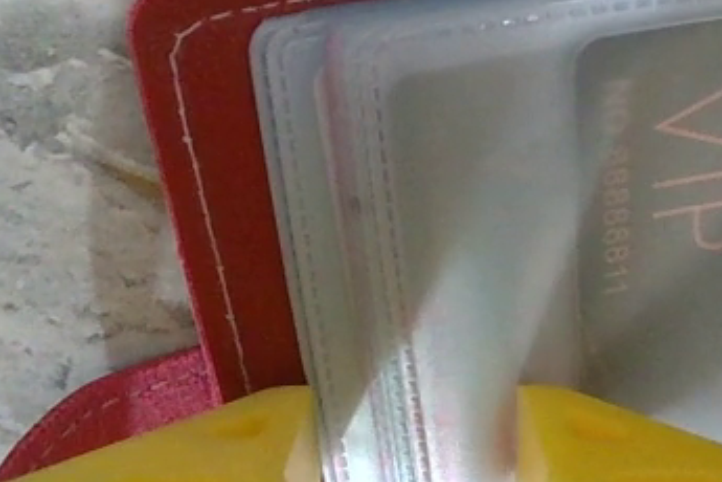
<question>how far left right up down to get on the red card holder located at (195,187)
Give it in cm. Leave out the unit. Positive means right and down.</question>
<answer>[-2.2, -3.1]</answer>
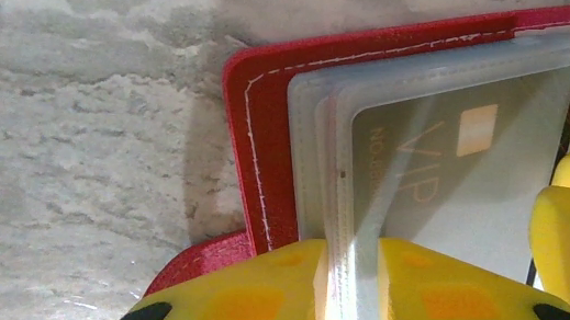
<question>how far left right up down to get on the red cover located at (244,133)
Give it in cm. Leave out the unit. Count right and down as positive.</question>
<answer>[-1.9, -3.3]</answer>
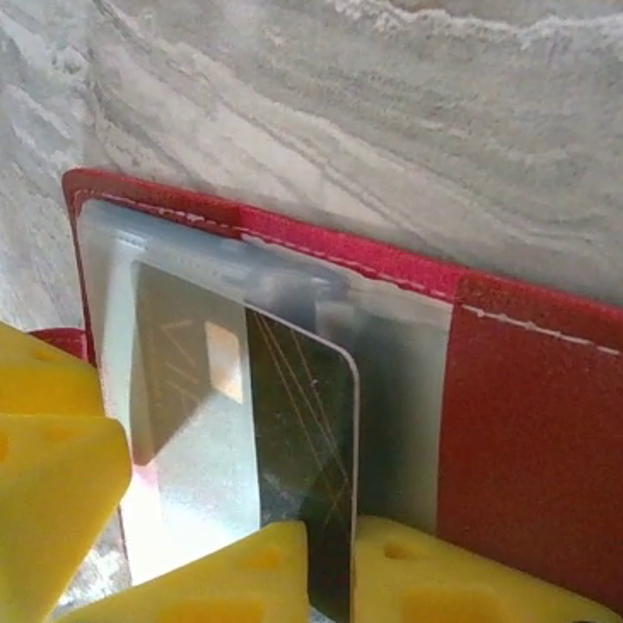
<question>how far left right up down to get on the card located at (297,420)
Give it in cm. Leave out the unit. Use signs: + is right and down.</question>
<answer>[-0.5, -1.9]</answer>
